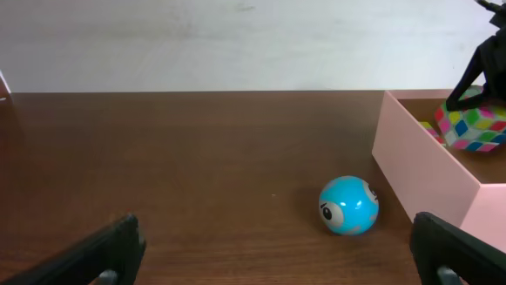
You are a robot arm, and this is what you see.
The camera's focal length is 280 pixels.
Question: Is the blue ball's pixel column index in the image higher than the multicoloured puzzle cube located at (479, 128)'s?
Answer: no

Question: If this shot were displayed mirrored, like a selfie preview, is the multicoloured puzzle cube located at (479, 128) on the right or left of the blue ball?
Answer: left

